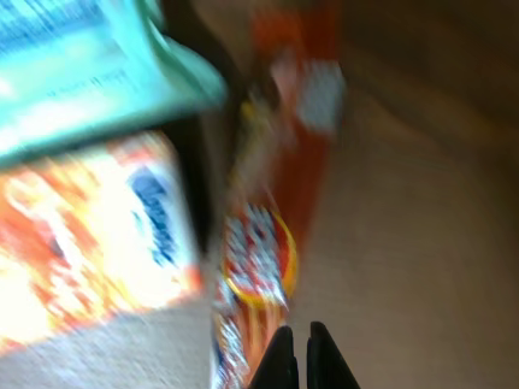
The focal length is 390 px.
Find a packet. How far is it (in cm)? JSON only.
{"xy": [59, 240], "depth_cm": 11.7}
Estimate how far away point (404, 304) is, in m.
0.184
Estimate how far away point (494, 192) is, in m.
0.184
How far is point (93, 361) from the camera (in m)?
0.155
